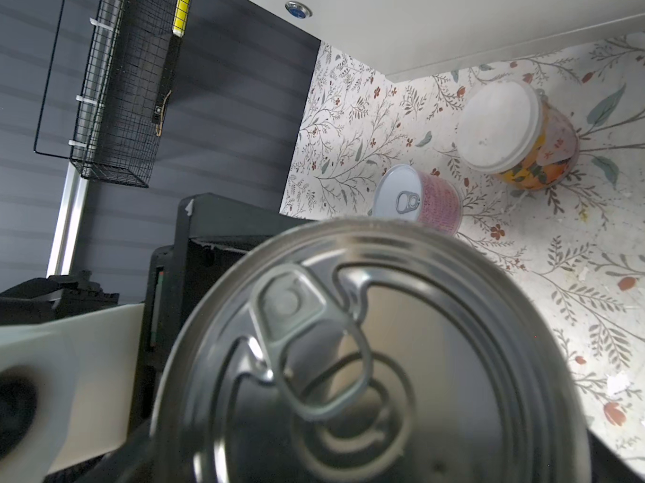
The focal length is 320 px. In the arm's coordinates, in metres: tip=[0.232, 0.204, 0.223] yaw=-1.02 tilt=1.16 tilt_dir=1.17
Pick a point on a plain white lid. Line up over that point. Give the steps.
Plain white lid: pixel (503, 113)
Going straight down, the gripper lands at: (611, 362)
Error right in the image ~ -0.003 m
Error up in the image ~ 0.156 m
Image right, in the arm's axes = (cos(yaw), sin(yaw)) = (cos(-1.02), sin(-1.02)) = (0.523, -0.852)
Image up, in the arm's axes = (-sin(yaw), cos(yaw)) = (0.852, 0.523)
Move = error right * image right + error up * image up = -0.003 * (0.523, -0.852) + 0.156 * (0.852, 0.523) = (0.131, 0.084) m
Target = tip + move = (0.232, 0.204) + (0.131, 0.084) = (0.363, 0.288) m
Length of the move = sqrt(0.131**2 + 0.084**2) = 0.156 m
Already lined up (within 0.02 m)? 0.156 >= 0.02, so no
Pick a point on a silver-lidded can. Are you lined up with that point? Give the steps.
Silver-lidded can: pixel (367, 373)
Going straight down, the gripper lands at: (611, 362)
Error right in the image ~ 0.028 m (measured parallel to the ground, though from here the point appears left of the landing spot)
Error up in the image ~ 0.007 m (measured parallel to the ground, though from here the point appears below the landing spot)
Image right, in the arm's axes = (cos(yaw), sin(yaw)) = (cos(-1.02), sin(-1.02)) = (0.523, -0.852)
Image up, in the arm's axes = (-sin(yaw), cos(yaw)) = (0.852, 0.523)
Move = error right * image right + error up * image up = 0.028 * (0.523, -0.852) + 0.007 * (0.852, 0.523) = (0.021, -0.020) m
Target = tip + move = (0.232, 0.204) + (0.021, -0.020) = (0.253, 0.184) m
Length of the move = sqrt(0.021**2 + (-0.020)**2) = 0.029 m
Lined up (within 0.02 m)? 0.029 >= 0.02, so no
